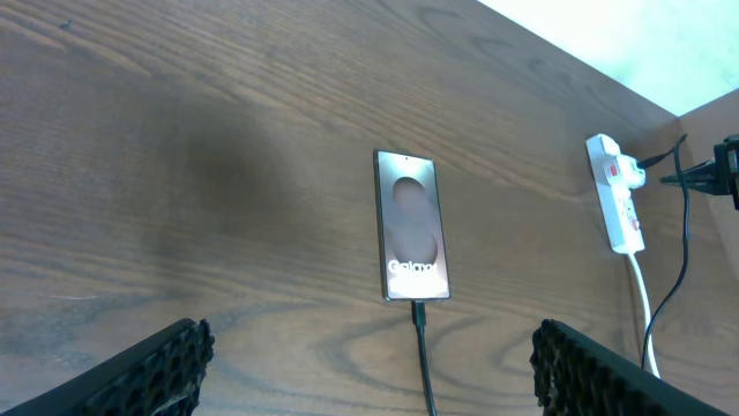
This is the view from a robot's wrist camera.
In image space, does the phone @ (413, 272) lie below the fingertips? no
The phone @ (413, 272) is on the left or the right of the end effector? right
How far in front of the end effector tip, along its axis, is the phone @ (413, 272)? about 24.4 centimetres
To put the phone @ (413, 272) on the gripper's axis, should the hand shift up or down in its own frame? down
